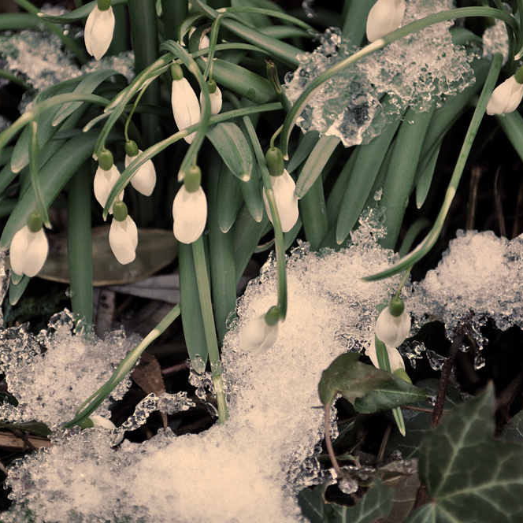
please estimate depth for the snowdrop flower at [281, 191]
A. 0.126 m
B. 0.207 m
B

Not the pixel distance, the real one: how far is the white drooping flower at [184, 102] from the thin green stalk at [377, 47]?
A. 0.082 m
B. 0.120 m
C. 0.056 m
C

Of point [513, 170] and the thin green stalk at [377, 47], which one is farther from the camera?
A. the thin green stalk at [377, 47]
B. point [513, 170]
B

